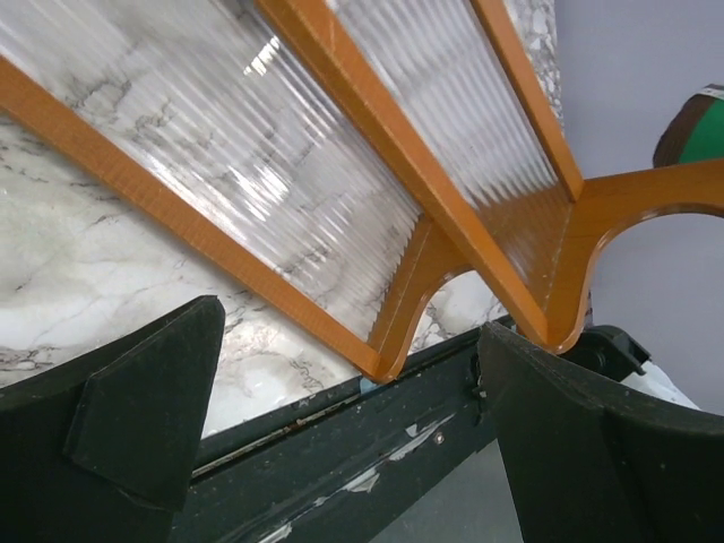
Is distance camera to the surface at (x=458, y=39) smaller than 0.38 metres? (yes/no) yes
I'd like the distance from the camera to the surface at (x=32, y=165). The camera is 22.4 centimetres from the surface at (x=32, y=165).
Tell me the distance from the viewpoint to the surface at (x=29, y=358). Somewhere near 22.2 centimetres.
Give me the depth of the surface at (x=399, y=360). That's 36.7 centimetres.
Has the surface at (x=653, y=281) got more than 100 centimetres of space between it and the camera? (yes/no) no
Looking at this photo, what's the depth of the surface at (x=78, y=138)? 21.9 centimetres.
